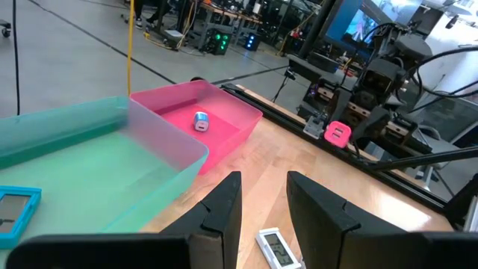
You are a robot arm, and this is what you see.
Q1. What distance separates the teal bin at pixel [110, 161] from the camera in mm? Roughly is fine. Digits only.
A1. 366

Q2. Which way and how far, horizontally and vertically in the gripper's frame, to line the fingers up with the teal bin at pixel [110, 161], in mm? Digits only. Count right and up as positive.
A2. [-210, -103]

